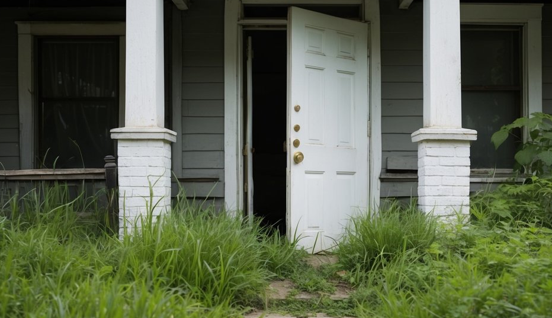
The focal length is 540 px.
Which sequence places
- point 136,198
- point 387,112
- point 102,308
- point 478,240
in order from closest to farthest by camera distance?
point 102,308 < point 478,240 < point 136,198 < point 387,112

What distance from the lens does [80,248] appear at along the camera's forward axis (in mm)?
3205

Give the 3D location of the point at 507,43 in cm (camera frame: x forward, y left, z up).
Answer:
(553, -239, 119)

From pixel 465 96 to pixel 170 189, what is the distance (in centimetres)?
312

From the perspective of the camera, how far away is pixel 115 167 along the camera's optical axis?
406cm

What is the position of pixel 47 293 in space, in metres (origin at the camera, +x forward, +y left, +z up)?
(2.47, 1.04, -0.61)

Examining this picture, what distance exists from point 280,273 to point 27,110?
327cm

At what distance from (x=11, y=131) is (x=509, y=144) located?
505 cm

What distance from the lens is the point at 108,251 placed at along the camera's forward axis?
3.28m

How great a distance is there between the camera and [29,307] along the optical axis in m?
2.31

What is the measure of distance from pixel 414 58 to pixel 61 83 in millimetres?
3607

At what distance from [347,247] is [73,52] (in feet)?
11.8

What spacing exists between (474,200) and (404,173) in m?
0.95

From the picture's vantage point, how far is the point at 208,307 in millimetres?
2840

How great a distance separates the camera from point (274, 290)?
11.4 feet

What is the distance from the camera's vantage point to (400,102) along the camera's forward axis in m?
5.30

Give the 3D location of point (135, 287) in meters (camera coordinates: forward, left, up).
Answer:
(2.47, 0.64, -0.59)

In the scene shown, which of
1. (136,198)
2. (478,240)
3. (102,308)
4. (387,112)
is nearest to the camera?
(102,308)

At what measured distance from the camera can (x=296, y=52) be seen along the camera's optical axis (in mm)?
4777

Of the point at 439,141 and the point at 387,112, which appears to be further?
the point at 387,112

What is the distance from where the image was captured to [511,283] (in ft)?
8.21
